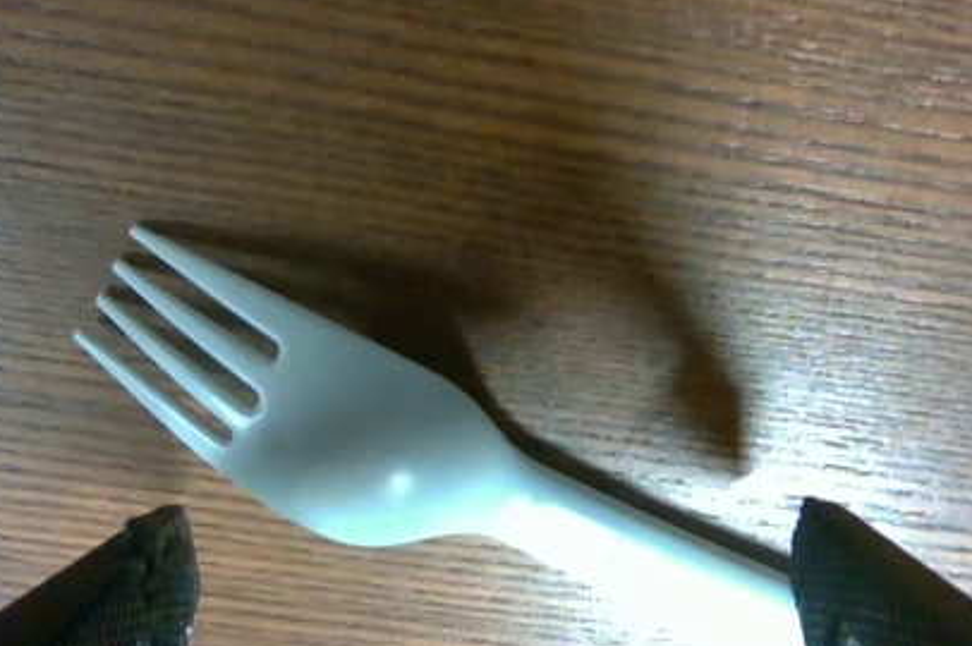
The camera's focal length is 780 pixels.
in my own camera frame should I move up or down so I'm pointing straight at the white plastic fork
up
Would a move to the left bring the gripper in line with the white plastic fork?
yep
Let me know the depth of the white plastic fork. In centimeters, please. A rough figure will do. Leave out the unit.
9
